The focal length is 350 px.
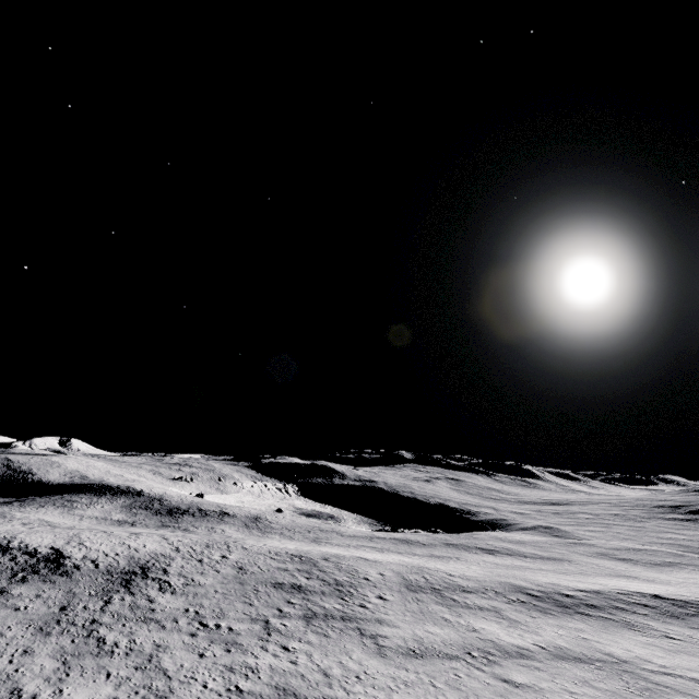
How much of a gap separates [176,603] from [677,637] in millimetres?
39221

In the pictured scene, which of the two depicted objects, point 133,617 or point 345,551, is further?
point 345,551

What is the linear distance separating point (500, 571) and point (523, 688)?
35.1 metres

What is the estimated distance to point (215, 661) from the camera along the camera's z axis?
65.1ft

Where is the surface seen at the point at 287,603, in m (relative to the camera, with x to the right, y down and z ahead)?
(-5.21, 21.46, 29.53)

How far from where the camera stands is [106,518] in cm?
7875

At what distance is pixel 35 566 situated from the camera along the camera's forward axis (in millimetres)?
32812

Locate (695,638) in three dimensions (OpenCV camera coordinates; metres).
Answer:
(26.60, 22.23, 26.89)

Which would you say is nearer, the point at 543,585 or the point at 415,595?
the point at 415,595

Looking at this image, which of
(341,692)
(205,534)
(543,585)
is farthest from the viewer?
(205,534)

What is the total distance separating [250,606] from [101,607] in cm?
1091

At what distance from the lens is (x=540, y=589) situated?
124 ft

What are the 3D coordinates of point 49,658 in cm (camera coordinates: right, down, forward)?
(-1658, 1706, 1933)

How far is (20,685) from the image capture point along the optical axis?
16.9 metres

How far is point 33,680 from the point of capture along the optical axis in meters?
17.3

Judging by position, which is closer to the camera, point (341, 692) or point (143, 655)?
point (341, 692)

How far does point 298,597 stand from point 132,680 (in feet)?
51.6

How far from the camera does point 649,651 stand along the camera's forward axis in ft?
78.7

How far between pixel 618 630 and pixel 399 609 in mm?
17358

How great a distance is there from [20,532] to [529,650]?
55.8 m

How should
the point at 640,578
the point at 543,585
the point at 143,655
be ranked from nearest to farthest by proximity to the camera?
1. the point at 143,655
2. the point at 543,585
3. the point at 640,578

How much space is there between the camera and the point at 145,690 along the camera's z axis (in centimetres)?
1683

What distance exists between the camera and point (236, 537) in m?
67.6
